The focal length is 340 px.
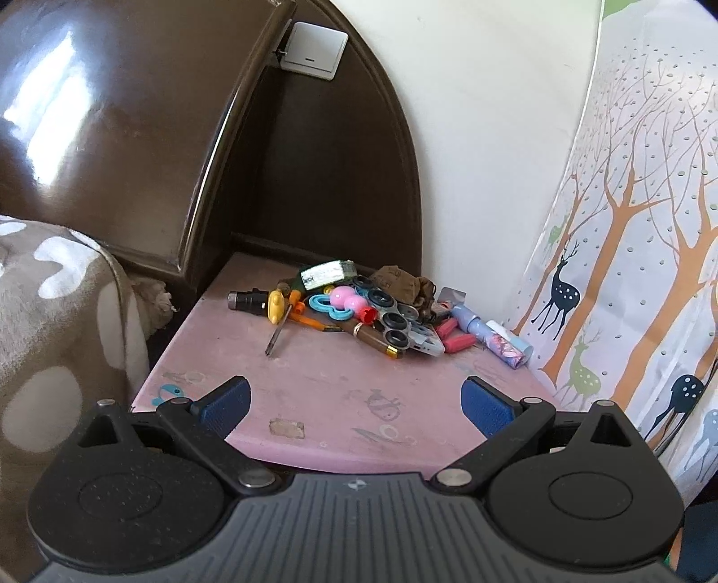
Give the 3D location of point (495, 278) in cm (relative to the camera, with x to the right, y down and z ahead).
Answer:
(27.8, -4.3, 63.3)

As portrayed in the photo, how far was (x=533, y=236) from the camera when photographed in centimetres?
59.9

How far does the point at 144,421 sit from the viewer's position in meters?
0.079

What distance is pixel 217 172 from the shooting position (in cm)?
32.0

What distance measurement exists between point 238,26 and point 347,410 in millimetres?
446

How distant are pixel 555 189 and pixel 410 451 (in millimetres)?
584

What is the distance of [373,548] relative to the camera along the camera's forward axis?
0.042 metres

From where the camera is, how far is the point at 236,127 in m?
0.317

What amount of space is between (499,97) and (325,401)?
565 mm

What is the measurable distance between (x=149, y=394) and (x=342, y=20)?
53.9 centimetres

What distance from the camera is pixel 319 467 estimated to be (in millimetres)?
211

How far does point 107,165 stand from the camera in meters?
0.289

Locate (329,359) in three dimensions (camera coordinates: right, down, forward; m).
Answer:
(-0.026, 0.058, 0.324)

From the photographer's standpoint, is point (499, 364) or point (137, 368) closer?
point (137, 368)

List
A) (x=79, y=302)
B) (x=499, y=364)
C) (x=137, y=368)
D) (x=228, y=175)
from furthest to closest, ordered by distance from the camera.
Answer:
(x=499, y=364), (x=228, y=175), (x=137, y=368), (x=79, y=302)

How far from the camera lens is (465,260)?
61.0 centimetres

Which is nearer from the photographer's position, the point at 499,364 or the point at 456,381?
the point at 456,381

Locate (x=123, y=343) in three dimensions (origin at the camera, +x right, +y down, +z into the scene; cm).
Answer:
(-22.2, 4.2, 26.3)

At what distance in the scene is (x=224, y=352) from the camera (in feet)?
0.900

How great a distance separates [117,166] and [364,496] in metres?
0.410

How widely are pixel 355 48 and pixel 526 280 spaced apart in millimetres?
510

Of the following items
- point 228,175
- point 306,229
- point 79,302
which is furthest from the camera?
point 306,229

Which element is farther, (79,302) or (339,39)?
(339,39)
